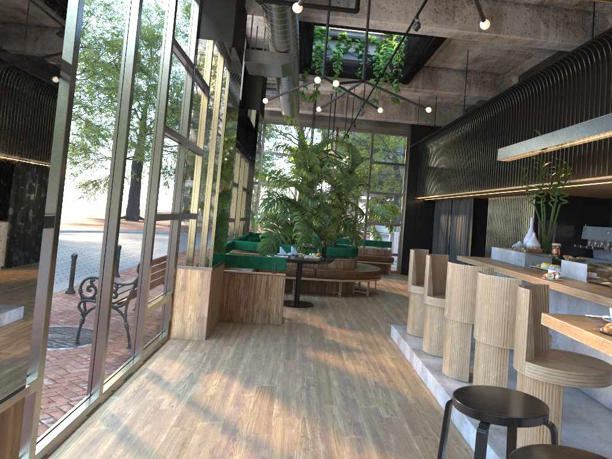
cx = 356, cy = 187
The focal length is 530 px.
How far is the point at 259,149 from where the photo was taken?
34.2 ft

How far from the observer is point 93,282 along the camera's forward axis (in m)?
3.58

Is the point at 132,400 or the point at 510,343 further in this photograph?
the point at 132,400

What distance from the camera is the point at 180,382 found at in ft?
14.2

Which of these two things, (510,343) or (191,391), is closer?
(510,343)

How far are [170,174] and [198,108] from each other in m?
0.87

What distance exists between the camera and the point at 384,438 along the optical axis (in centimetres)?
353

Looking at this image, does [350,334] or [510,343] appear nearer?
[510,343]

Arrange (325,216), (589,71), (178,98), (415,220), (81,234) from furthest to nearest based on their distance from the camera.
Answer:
(415,220), (325,216), (589,71), (178,98), (81,234)

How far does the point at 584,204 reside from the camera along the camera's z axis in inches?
325

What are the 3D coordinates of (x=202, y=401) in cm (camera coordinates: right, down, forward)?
(-114, 159, 395)

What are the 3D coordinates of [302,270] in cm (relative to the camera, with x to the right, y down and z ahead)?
(-93, 145, 922)

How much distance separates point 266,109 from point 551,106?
27.3 ft

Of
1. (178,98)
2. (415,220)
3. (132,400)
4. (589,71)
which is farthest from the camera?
(415,220)

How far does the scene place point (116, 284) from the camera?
13.3 feet

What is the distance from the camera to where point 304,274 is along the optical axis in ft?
30.3

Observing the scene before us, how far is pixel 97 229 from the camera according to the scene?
3571mm

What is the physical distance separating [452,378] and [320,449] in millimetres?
1602

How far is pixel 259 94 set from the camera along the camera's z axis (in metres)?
9.88

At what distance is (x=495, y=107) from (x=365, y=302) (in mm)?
3911

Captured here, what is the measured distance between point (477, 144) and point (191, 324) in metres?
5.94

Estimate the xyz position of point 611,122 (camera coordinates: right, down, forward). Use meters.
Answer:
(2.08, -0.53, 4.34)

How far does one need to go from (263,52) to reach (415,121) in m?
7.27
